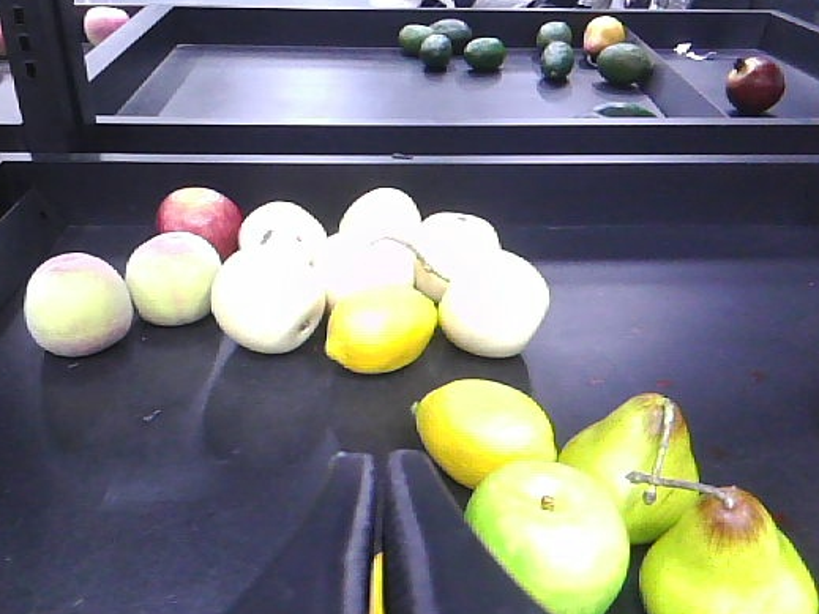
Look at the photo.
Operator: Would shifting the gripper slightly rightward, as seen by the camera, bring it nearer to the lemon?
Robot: yes
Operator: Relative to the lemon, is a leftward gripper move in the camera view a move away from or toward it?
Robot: away from
